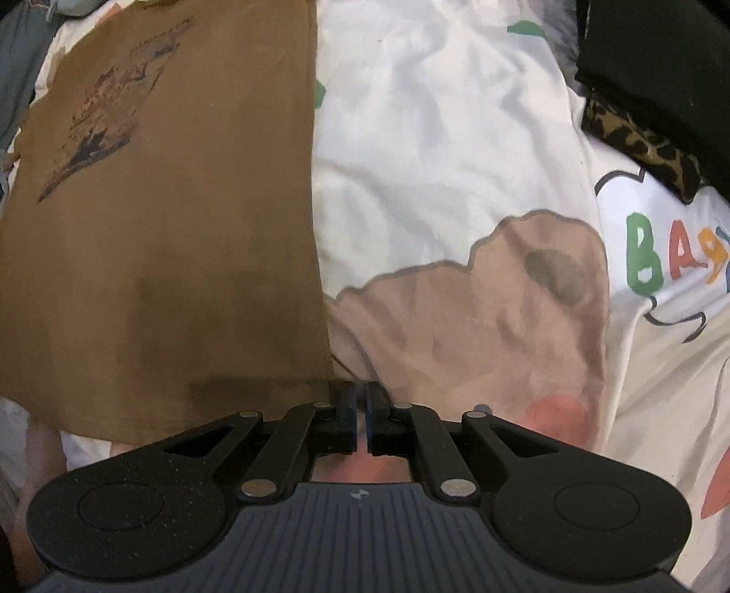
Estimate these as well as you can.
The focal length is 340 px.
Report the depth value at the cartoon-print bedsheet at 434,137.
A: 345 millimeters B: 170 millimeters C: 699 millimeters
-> B
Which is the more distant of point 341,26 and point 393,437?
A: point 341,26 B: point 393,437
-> A
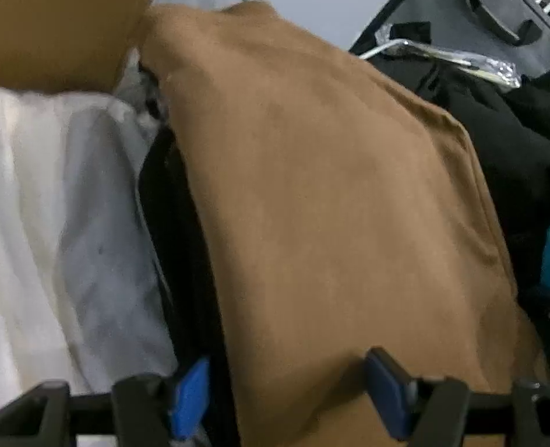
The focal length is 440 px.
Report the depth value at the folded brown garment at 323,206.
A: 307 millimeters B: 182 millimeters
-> B
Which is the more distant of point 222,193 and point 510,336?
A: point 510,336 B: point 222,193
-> A
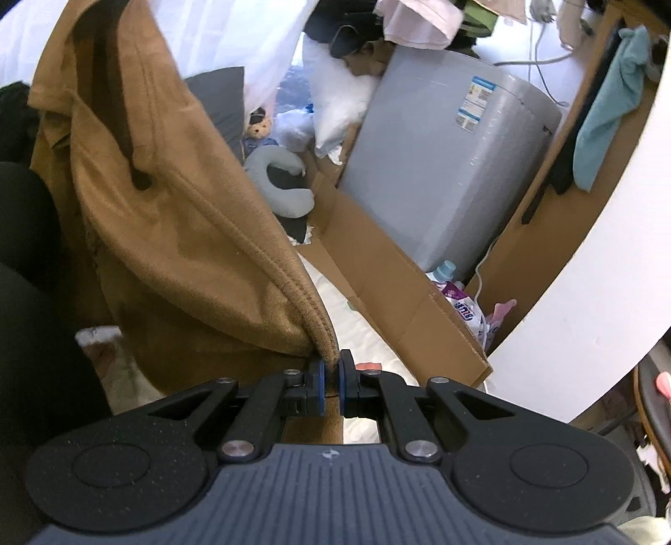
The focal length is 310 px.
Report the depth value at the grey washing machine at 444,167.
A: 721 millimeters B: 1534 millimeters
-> A
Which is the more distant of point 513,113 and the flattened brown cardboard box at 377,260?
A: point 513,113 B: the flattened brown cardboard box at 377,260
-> B
